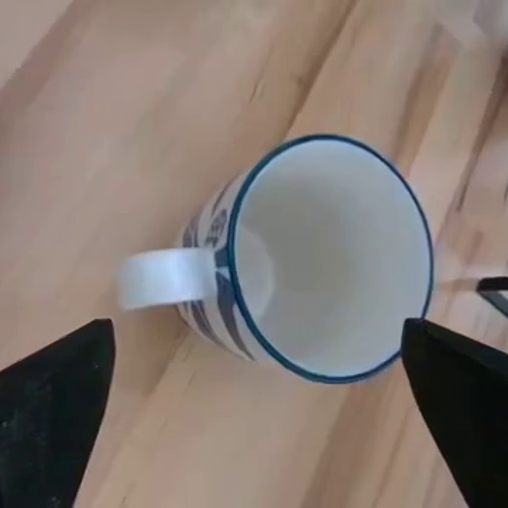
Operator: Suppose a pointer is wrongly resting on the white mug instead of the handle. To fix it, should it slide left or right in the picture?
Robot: Left.
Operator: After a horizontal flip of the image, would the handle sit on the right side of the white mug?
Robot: Yes.
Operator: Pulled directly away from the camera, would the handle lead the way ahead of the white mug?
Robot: No.
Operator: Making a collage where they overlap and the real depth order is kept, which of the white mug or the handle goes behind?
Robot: The white mug.
